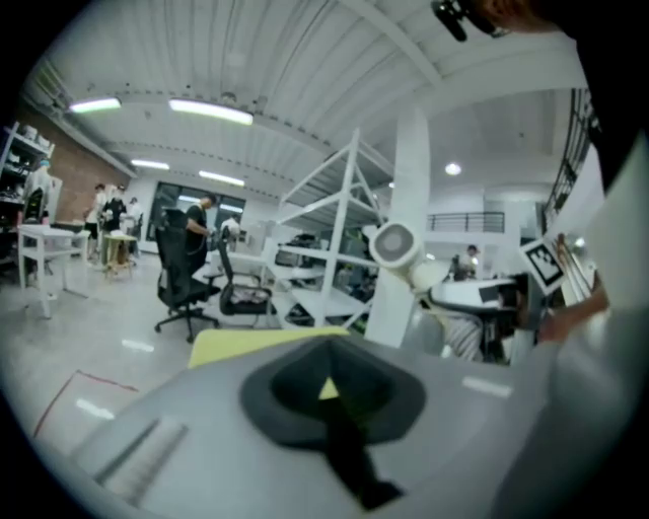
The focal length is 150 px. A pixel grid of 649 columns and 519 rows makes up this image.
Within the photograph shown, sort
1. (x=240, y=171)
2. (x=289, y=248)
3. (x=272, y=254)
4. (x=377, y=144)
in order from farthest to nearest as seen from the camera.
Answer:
(x=272, y=254) > (x=240, y=171) > (x=377, y=144) > (x=289, y=248)

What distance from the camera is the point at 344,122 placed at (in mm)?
1695

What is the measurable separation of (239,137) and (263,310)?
3.082 metres

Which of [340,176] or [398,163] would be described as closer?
[398,163]

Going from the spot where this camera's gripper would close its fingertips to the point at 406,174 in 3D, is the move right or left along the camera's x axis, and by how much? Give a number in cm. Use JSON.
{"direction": "right", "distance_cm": 63.6}

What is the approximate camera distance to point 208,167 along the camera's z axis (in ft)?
10.032

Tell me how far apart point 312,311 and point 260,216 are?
4758 millimetres

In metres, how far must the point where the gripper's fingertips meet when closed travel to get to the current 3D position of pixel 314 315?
0.967

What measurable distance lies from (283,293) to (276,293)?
142mm

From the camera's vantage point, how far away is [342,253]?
121.1 cm

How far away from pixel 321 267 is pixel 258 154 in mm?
2942

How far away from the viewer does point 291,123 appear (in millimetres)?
1813

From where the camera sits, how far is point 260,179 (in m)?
3.683

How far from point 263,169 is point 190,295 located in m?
3.556

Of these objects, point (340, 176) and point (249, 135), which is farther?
point (249, 135)

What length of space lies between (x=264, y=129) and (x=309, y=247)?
1.911m

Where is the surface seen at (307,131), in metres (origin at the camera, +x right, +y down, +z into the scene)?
(-0.299, -2.044, 1.978)

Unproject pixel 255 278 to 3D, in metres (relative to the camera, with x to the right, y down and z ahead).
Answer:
(-0.795, 0.198, 1.596)

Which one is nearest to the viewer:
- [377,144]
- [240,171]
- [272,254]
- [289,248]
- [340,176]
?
[340,176]

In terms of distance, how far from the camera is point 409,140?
3.435 ft

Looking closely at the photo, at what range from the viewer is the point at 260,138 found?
7.257 feet

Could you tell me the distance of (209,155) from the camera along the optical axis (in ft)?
8.797

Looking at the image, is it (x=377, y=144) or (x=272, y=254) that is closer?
(x=377, y=144)

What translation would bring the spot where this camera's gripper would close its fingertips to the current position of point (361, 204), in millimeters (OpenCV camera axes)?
(249, -470, 967)

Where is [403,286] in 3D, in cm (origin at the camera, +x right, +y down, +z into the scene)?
(56.2, 19.2, 104.8)

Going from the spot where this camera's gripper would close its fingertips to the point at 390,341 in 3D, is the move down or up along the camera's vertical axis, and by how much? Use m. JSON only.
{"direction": "down", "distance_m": 0.576}

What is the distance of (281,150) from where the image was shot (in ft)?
8.390
